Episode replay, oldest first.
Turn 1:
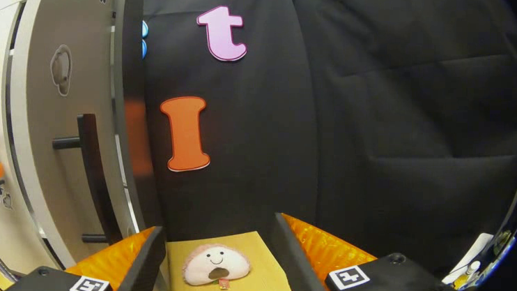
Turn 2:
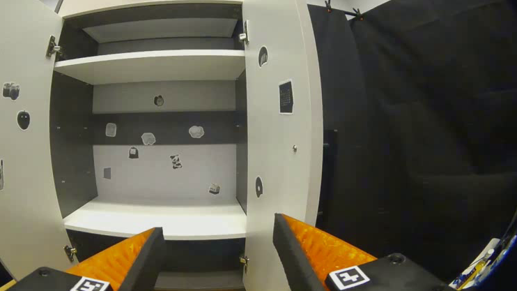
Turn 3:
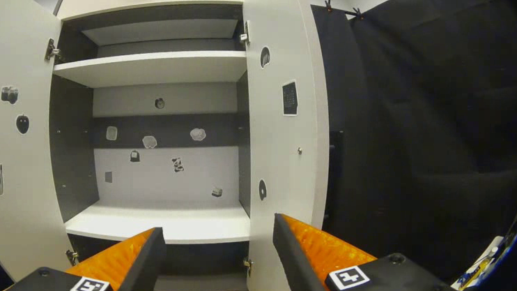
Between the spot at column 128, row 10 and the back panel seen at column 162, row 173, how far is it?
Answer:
Approximately 25.1 in
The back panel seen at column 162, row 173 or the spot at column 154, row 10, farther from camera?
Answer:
The back panel seen at column 162, row 173
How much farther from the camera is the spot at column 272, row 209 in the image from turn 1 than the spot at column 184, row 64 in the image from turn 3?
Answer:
20.9 in
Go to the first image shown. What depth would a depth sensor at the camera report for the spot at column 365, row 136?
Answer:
Approximately 35.3 in
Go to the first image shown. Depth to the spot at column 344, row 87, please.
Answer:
Approximately 37.0 in
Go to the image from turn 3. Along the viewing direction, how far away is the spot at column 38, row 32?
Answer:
Approximately 9.9 in
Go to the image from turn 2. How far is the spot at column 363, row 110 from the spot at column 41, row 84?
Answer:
Approximately 54.2 in
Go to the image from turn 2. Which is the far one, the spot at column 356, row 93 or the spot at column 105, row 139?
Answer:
The spot at column 356, row 93
